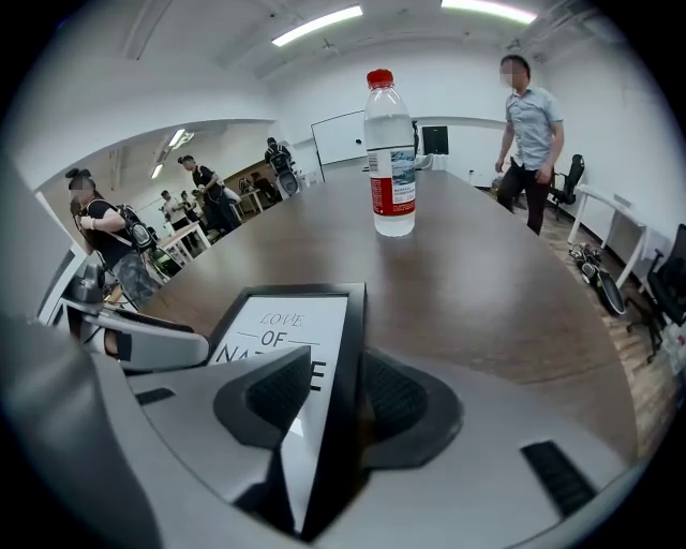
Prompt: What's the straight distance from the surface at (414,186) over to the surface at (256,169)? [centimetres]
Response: About 455.7 cm

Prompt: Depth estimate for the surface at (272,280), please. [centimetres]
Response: About 21.6 cm

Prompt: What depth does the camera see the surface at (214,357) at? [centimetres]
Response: About 12.2 cm

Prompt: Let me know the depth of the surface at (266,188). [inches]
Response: About 142.0 in

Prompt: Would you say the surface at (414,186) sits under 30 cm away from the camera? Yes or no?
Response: Yes

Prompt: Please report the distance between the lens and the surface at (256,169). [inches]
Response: About 133.7 in

